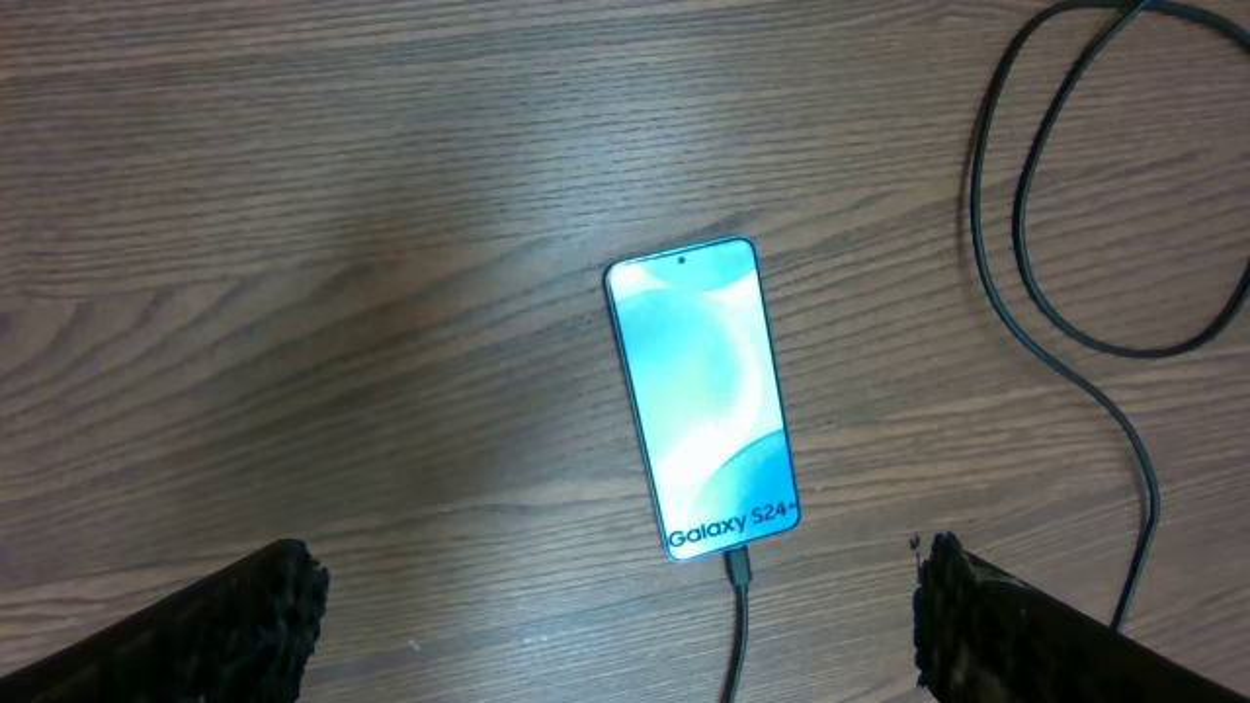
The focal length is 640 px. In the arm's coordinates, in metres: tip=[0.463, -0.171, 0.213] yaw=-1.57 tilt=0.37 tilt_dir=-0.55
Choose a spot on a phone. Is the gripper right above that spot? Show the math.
Phone: at (684, 291)
Where the gripper would land: (533, 360)
Gap right in the picture ≈ 0.071 m
Gap up in the picture ≈ 0.033 m
Picture right, in the arm's axes = (cos(yaw), sin(yaw)) = (cos(-1.57), sin(-1.57)) = (0.001, -1.000)
Picture up, in the arm's axes = (-sin(yaw), cos(yaw)) = (1.000, 0.001)
Move = gap right × picture right + gap up × picture up = 0.071 × (0.001, -1.000) + 0.033 × (1.000, 0.001) = (0.033, -0.071) m
New position = tip + move = (0.463, -0.171) + (0.033, -0.071) = (0.496, -0.242) m
Distance to move = √(0.033² + (-0.071)²) = 0.078 m
Lined up (within 0.02 m)? 0.078 ≥ 0.02, so no
